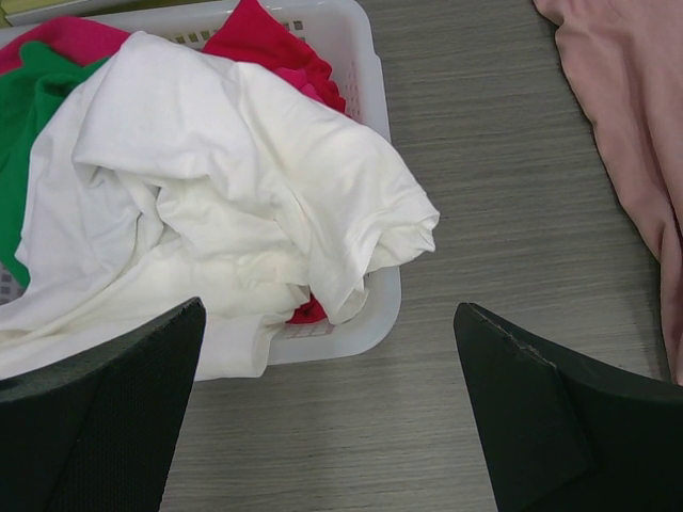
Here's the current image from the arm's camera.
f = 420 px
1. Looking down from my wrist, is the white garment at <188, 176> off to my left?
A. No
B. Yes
B
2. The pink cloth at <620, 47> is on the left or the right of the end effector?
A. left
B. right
B
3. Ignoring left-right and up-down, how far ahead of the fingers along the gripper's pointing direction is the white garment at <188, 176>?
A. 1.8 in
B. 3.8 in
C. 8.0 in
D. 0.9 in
B
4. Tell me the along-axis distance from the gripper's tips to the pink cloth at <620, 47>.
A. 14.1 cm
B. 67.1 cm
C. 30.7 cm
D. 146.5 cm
C
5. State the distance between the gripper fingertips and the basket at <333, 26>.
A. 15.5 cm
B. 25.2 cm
B
